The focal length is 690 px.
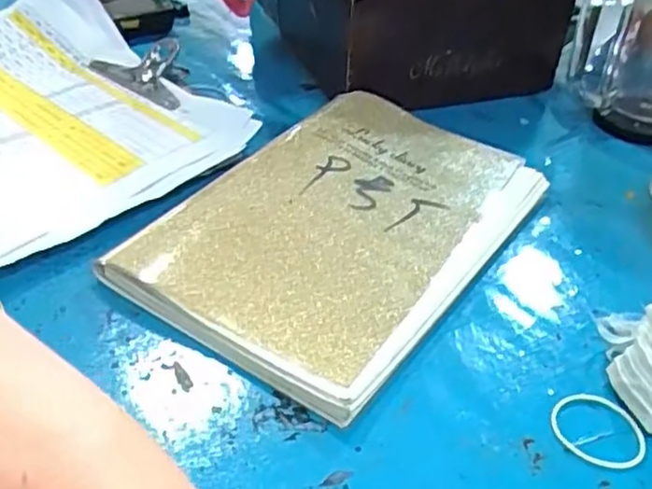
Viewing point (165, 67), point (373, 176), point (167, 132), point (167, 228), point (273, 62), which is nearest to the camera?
point (167, 228)

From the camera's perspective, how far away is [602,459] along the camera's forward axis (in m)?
0.319

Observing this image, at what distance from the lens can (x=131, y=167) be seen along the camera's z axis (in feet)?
1.554

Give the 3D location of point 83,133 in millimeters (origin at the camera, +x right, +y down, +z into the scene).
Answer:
(-178, -81, 508)

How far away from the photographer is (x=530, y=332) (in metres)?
0.380

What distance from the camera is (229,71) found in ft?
2.138

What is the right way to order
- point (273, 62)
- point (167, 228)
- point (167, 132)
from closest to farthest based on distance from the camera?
point (167, 228) < point (167, 132) < point (273, 62)

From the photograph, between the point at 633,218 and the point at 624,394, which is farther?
the point at 633,218

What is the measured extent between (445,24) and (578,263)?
0.224 metres

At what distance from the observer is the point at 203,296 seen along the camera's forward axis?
1.212 ft

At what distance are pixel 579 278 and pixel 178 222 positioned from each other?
0.802ft

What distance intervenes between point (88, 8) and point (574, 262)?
1.611ft

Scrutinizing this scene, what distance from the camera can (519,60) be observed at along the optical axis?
0.583 meters

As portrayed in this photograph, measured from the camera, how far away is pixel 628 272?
0.427m

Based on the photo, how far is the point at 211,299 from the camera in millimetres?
367

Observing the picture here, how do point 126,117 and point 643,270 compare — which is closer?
point 643,270

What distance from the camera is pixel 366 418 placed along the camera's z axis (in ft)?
1.093

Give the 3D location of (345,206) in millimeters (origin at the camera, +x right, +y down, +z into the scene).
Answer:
(12, -24, 437)

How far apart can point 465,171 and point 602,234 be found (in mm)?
99

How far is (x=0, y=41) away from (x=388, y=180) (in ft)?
1.270

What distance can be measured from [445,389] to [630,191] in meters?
0.243

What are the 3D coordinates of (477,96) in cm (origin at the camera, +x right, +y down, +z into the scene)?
(13.0, -12.7, 59.2)

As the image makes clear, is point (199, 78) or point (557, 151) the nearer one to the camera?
point (557, 151)
